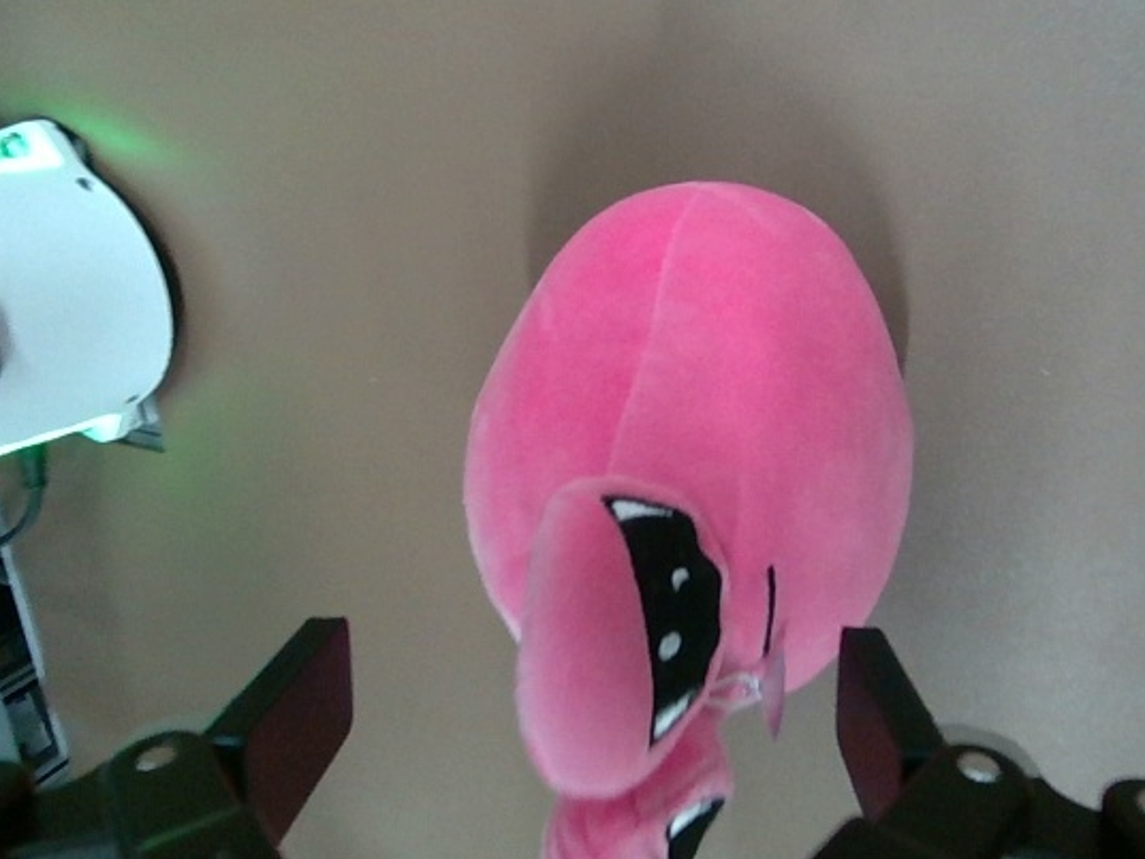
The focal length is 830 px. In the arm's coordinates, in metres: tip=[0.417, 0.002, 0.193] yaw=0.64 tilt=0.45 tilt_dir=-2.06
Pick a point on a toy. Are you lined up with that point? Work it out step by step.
Toy: pixel (688, 486)
Going straight down, the gripper lands at: (605, 662)
Error right in the image: about 0.001 m
Error up in the image: about 0.022 m
Image right, in the arm's axes = (cos(yaw), sin(yaw)) = (cos(0.64), sin(0.64)) = (0.802, 0.597)
Image up, in the arm's axes = (-sin(yaw), cos(yaw)) = (-0.597, 0.802)
Move = error right * image right + error up * image up = 0.001 * (0.802, 0.597) + 0.022 * (-0.597, 0.802) = (-0.012, 0.018) m
New position = tip + move = (0.417, 0.002) + (-0.012, 0.018) = (0.405, 0.020) m
Length of the move = sqrt((-0.012)^2 + 0.018^2) = 0.022 m
Lined up (within 0.02 m)? 0.022 >= 0.02, so no
